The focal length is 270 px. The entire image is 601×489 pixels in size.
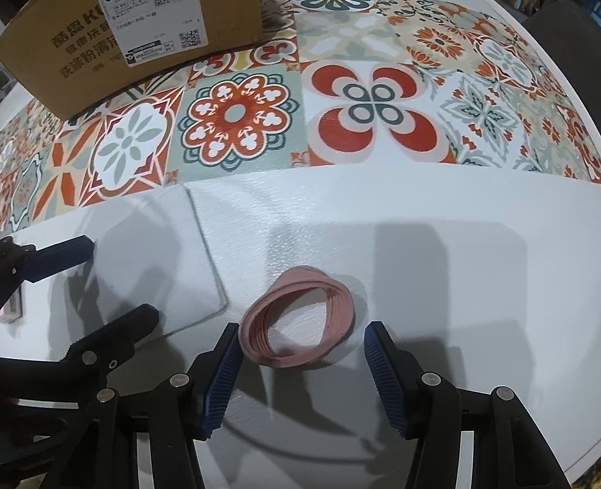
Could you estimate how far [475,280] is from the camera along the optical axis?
0.120m

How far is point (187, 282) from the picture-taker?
130 mm

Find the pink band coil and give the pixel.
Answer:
[300, 319]

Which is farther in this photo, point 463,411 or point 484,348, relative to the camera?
point 484,348

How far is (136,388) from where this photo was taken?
11.7 cm

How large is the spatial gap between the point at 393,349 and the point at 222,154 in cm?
13.7

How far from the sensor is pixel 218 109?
6.28 inches

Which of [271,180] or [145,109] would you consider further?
[145,109]

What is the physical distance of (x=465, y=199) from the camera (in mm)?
132

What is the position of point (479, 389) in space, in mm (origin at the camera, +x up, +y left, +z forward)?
(-78, -98, 105)

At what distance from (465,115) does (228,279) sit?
0.618 feet

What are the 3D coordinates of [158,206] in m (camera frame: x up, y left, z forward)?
(0.023, 0.085, 0.143)

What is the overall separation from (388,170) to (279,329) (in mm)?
101

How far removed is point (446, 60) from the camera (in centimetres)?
16.3

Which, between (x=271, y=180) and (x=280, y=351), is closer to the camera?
(x=280, y=351)

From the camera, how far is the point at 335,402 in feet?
0.365

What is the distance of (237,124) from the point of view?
15.3 centimetres

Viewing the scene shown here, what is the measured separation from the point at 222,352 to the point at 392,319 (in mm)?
79
